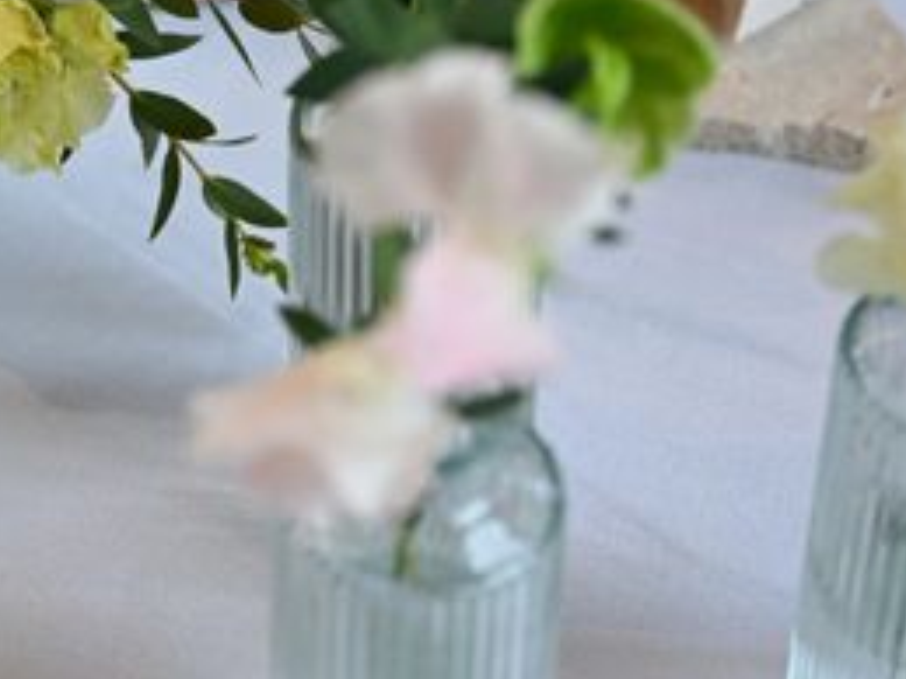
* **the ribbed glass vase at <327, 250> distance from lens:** 102 cm
